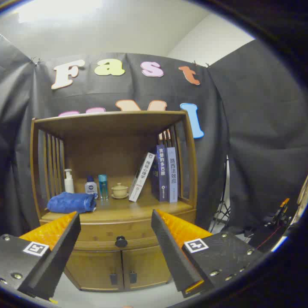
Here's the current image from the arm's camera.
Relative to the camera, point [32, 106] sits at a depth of 0.65 m.
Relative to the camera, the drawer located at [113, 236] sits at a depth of 0.35 m.
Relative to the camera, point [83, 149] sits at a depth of 0.69 m.
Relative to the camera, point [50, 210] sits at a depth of 0.36 m.
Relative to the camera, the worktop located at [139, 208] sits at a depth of 0.50 m.
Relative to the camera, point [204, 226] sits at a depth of 1.08 m.
